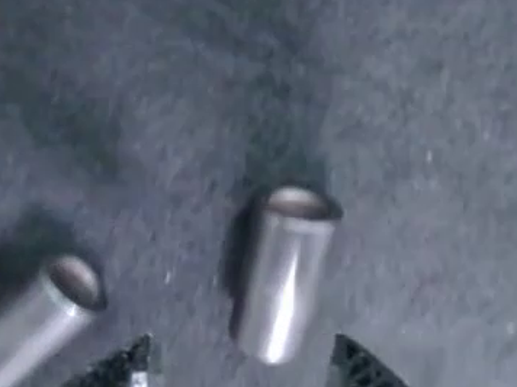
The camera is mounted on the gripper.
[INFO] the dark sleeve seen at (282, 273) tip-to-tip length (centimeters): 3.9
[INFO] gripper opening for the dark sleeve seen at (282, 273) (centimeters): 1.7
